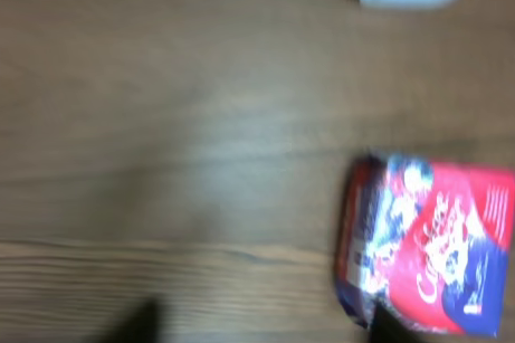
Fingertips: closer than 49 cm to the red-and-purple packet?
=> yes
